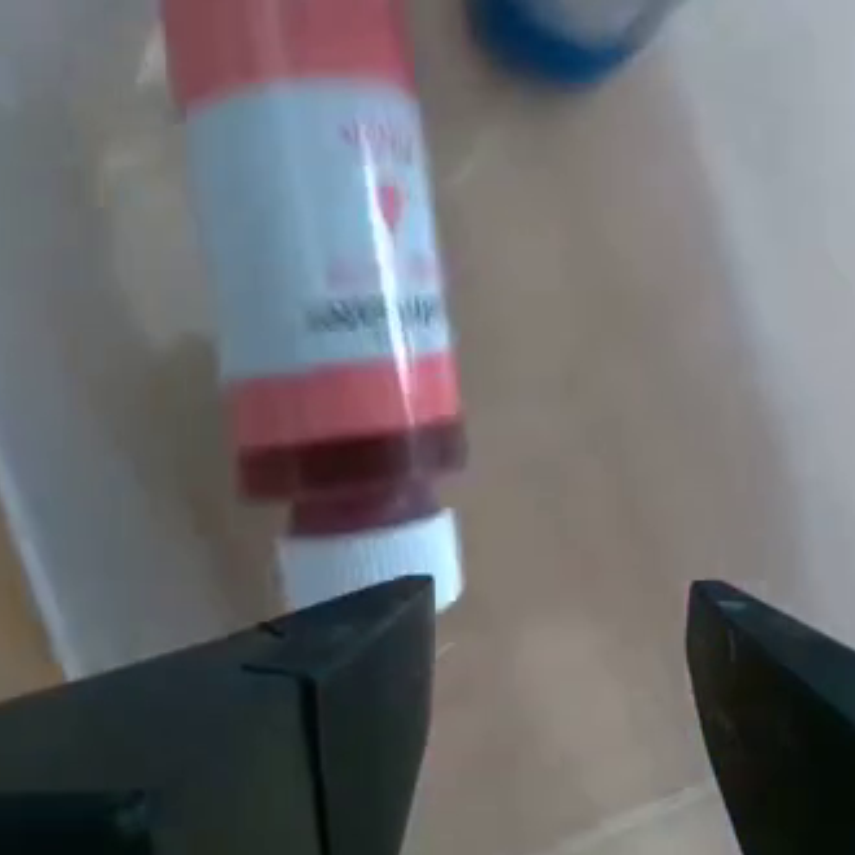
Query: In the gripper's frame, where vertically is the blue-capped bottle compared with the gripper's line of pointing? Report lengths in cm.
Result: up: 7.5
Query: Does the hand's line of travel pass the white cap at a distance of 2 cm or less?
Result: No
